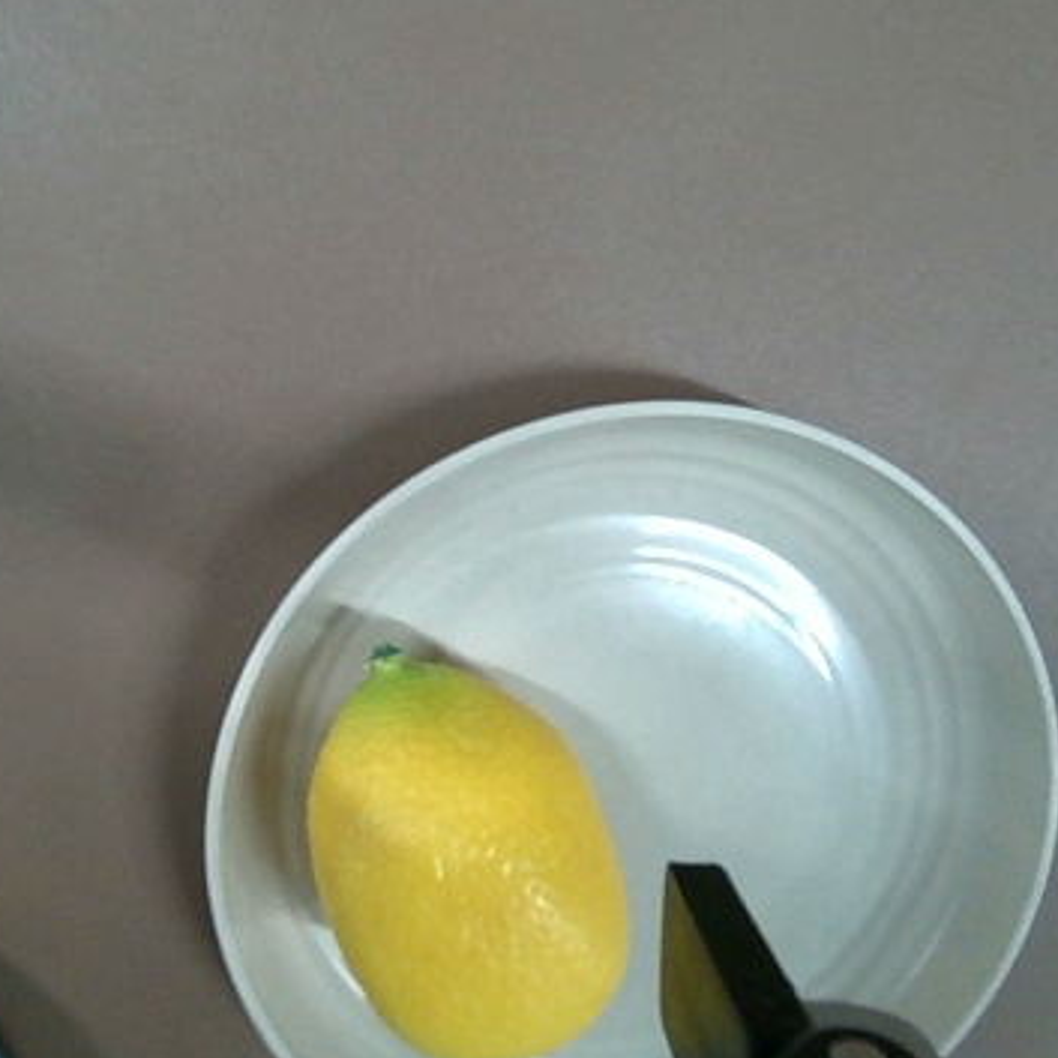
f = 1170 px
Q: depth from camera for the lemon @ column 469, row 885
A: 0.223 meters.
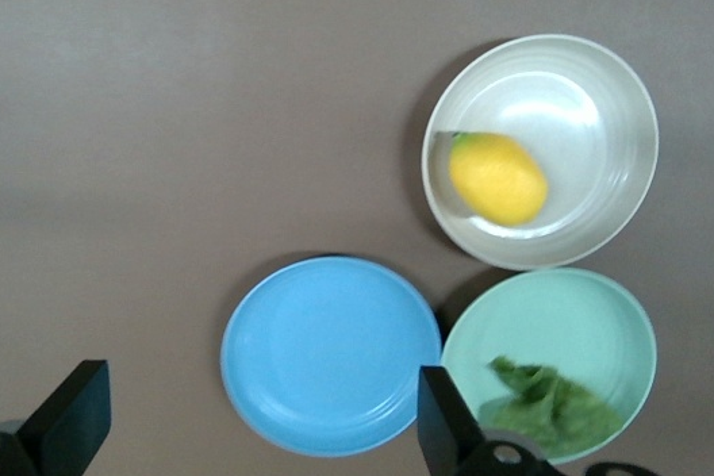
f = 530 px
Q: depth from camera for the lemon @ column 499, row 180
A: 0.403 meters.
